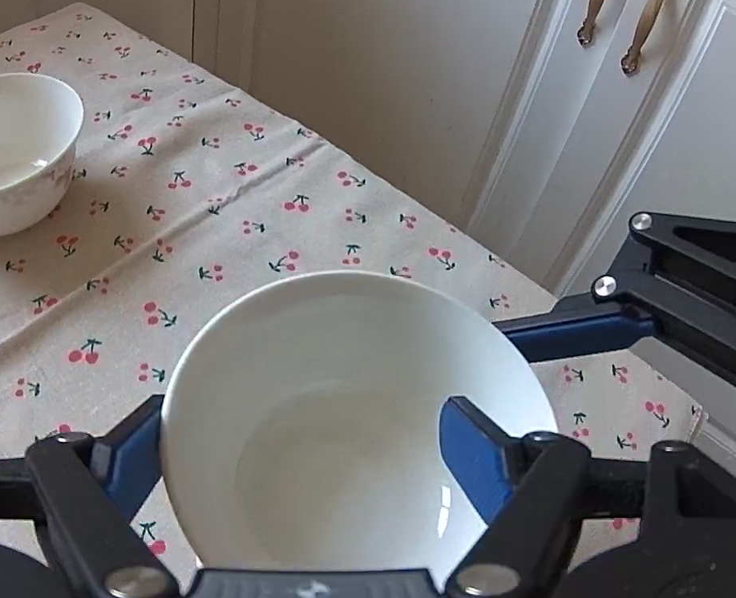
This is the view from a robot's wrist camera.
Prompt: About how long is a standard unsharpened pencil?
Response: A standard unsharpened pencil is about 19 centimetres long.

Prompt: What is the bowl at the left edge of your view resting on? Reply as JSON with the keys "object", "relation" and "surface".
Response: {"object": "bowl", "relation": "on", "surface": "tablecloth"}

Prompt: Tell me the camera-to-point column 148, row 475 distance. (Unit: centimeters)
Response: 12.4 centimetres

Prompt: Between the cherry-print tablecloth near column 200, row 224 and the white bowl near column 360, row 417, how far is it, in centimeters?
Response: 18.3 centimetres

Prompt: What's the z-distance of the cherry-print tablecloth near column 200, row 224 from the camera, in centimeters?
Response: 32.2 centimetres

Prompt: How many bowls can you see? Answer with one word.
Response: Two

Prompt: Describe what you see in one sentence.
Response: A white bowl is between black and blue gripper fingers above a cherry-print tablecloth, with another white bowl to the left and pale cabinet doors behind.

